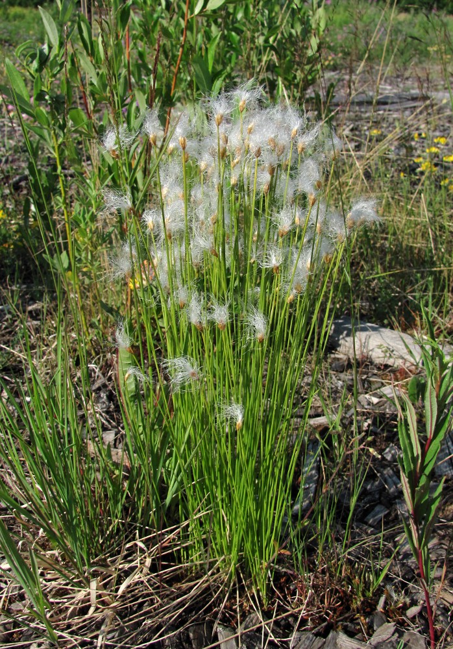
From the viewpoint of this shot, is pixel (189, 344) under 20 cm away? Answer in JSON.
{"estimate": false}

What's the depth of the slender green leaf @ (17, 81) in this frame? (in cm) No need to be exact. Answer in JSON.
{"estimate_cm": 58}

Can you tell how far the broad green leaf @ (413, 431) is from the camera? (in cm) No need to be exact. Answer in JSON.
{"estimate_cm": 49}

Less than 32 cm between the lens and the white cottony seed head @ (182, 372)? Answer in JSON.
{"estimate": false}

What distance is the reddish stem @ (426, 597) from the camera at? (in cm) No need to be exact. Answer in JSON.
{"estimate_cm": 51}

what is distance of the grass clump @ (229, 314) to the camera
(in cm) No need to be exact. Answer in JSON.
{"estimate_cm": 52}

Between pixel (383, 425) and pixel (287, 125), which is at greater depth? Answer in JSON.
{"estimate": "pixel (383, 425)"}

